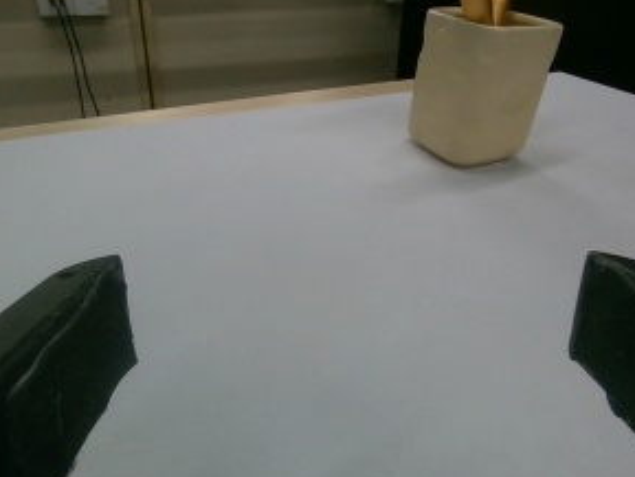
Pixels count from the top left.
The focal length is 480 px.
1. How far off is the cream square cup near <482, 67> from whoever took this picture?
approximately 13.4 in
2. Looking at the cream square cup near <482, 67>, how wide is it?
approximately 3.8 in
